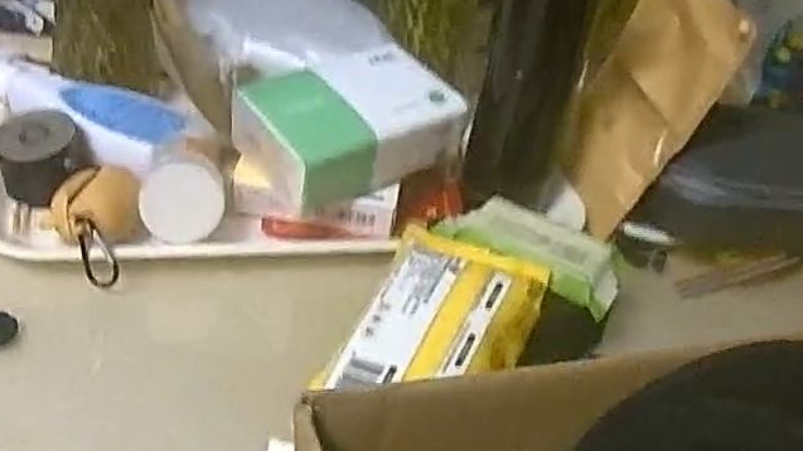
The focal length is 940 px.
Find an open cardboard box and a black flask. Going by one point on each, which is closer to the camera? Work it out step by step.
Open cardboard box: at (459, 449), depth ≈ 30.5 cm
Black flask: at (547, 45), depth ≈ 59.8 cm
Comparison: 30.5 < 59.8
Answer: open cardboard box
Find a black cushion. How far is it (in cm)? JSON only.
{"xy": [762, 436], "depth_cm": 26.1}
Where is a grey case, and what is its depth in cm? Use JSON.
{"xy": [774, 184], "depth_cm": 65.2}
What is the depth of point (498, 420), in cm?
30.5
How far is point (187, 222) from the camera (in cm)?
56.0
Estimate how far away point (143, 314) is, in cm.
53.4
